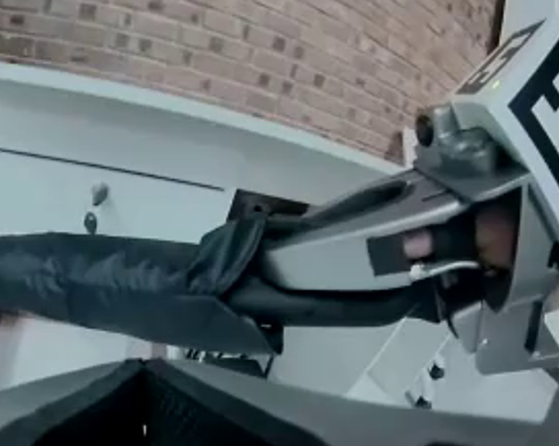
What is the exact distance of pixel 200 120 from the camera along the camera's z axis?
330 mm

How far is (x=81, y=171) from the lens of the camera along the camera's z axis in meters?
0.285

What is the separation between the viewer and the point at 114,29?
2.153 feet

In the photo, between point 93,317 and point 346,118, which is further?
point 346,118

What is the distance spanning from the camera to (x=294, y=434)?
71mm

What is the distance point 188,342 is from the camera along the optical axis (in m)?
0.186

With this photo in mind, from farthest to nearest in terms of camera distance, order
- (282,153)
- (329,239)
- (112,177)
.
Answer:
(282,153), (112,177), (329,239)

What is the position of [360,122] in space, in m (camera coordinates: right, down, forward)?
(0.319, -0.370, 1.225)

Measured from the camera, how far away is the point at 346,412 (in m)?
0.079

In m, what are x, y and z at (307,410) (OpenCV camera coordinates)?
(0.010, 0.048, 0.080)

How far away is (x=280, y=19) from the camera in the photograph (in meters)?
0.895

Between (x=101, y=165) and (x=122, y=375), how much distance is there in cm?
27.8

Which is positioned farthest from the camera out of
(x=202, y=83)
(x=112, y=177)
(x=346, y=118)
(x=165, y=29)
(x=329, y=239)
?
(x=346, y=118)

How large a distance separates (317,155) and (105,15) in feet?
2.220

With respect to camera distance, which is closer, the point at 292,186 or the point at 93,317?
the point at 93,317

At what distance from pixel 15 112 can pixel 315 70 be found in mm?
978

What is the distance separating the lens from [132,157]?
1.013ft

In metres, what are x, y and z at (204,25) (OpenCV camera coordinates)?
(-0.171, -0.560, 0.783)

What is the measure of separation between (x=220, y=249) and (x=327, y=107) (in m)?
1.046

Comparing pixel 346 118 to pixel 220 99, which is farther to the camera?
pixel 346 118

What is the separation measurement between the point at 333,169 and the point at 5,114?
17.19 inches

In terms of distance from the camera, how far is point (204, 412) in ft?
0.260

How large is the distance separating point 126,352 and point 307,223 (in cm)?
45.7
